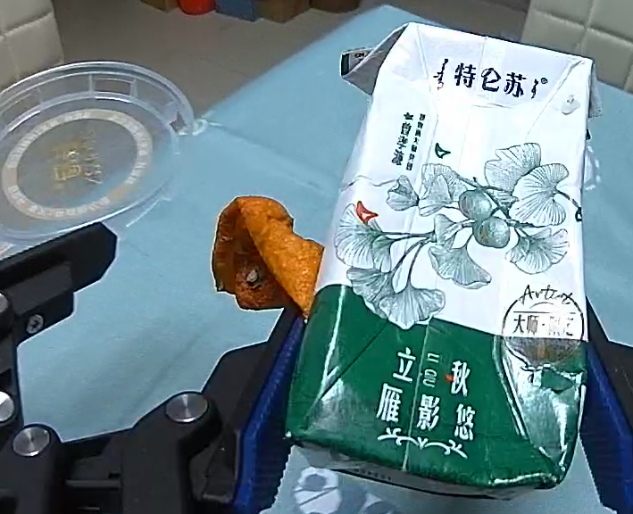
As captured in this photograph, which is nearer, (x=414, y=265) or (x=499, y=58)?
(x=414, y=265)

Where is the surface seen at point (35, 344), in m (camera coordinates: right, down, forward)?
(-0.164, 0.054, 0.287)

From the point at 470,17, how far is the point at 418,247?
2.46 metres

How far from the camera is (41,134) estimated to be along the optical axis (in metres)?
0.18

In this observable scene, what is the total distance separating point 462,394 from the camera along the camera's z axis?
0.284 ft

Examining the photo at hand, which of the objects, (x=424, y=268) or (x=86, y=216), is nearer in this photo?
(x=424, y=268)

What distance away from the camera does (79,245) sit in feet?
0.46

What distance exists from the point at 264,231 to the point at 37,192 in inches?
3.77

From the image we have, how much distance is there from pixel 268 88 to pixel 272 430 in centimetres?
40.2

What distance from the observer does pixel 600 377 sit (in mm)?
83

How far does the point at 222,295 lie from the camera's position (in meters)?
0.31

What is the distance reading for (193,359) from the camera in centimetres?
28.4

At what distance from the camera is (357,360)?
9.0 centimetres

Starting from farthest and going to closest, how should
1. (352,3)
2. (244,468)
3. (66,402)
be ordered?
1. (352,3)
2. (66,402)
3. (244,468)

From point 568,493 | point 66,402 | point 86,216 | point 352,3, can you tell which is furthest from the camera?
point 352,3

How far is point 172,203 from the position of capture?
0.36m

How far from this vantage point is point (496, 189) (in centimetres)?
10.7

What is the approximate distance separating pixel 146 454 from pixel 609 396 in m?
0.07

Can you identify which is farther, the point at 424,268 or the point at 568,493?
the point at 568,493

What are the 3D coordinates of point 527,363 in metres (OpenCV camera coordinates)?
(0.035, 0.019, 0.089)

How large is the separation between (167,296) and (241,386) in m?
0.23

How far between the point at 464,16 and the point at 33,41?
83.47 inches

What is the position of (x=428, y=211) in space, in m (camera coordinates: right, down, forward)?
(0.022, -0.009, 0.106)
